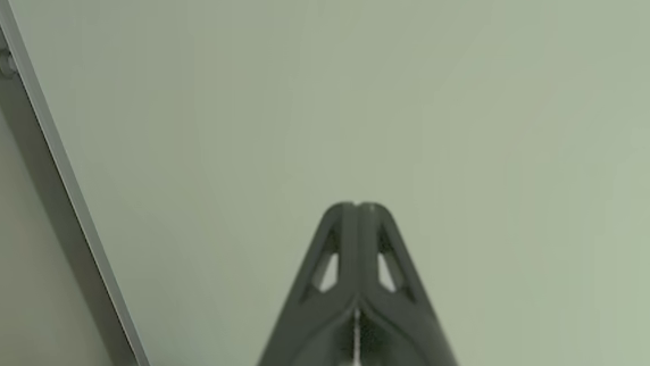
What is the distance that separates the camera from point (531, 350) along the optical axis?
0.790 m

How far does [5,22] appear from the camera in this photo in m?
0.628

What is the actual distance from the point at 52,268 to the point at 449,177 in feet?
1.869

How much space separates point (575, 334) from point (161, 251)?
1.940 ft

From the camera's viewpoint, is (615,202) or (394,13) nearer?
(394,13)

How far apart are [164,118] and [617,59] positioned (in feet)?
1.658

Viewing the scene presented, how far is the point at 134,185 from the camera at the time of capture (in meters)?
0.725

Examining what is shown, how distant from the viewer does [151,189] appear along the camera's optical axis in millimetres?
723

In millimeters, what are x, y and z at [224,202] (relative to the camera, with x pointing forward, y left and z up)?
(721, 129, -26)

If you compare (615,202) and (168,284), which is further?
(168,284)

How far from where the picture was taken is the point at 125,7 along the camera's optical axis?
23.66 inches

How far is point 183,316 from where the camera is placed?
83.9 centimetres

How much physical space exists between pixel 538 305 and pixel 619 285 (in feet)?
0.348

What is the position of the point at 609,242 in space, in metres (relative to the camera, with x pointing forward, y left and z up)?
(0.672, -0.353, -0.074)

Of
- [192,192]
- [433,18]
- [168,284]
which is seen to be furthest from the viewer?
[168,284]

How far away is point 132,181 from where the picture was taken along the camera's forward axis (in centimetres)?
72.2

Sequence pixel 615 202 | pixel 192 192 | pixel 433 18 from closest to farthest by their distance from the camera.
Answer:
1. pixel 433 18
2. pixel 615 202
3. pixel 192 192

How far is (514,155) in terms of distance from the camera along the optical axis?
63.3cm

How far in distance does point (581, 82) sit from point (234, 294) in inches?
21.00

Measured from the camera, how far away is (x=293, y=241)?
0.738 m

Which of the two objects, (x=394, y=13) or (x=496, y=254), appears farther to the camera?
(x=496, y=254)

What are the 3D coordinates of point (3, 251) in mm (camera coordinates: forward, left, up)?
(700, 404, -87)

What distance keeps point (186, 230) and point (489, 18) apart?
463 millimetres
